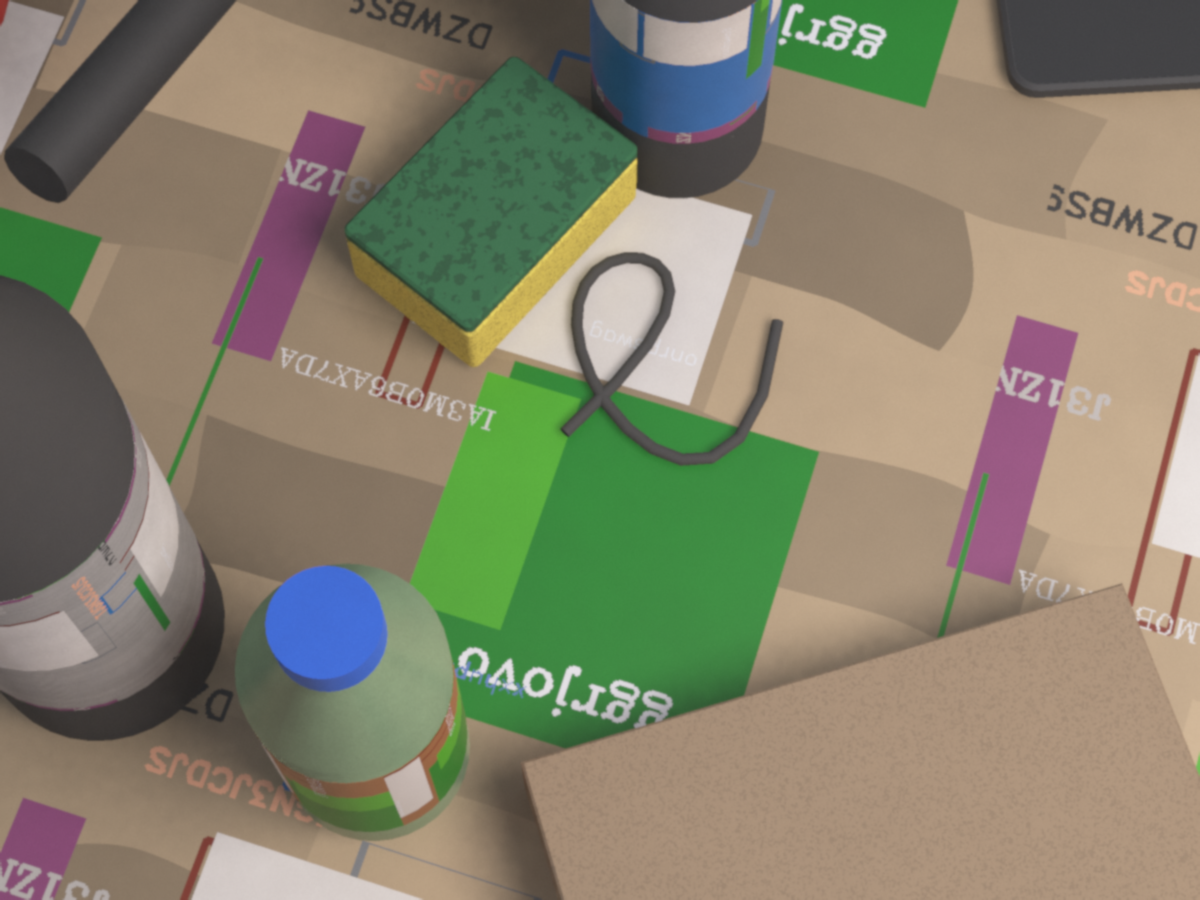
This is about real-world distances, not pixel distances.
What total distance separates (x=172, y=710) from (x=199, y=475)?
0.263ft

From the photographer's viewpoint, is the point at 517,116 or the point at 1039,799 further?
the point at 517,116

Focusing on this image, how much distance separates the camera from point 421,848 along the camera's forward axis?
2.314ft

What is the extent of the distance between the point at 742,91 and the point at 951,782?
226mm

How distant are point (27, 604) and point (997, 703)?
0.940ft

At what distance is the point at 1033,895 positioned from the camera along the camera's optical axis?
0.665 m

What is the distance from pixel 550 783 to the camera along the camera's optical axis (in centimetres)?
67.7

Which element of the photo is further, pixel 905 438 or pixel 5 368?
pixel 905 438

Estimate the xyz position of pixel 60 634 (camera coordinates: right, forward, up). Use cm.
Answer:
(-14.4, 61.2, -4.9)

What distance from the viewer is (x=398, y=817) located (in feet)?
2.232

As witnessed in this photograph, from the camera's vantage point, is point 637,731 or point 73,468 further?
point 637,731

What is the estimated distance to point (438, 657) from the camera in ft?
2.033

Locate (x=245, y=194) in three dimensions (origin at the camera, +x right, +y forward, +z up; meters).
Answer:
(-0.122, 0.784, 0.088)

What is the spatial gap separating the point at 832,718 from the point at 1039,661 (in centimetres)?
6.5

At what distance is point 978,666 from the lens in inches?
27.12

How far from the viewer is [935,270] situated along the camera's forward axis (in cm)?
77.3

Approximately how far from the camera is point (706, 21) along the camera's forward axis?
675mm
